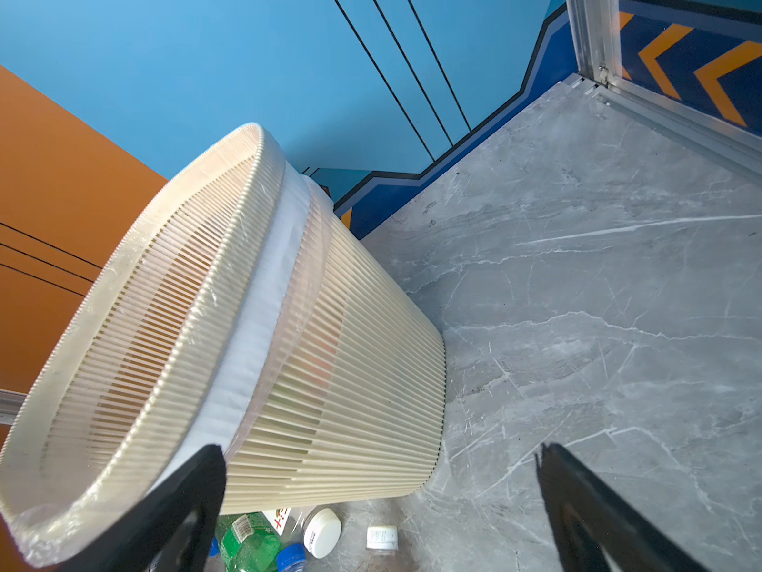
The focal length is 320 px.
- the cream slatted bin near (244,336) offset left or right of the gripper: Left by 6.6 centimetres.
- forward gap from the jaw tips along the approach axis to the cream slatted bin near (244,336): 7.0 centimetres.
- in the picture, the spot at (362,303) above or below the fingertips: Above.
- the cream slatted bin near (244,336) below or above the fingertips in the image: Above.
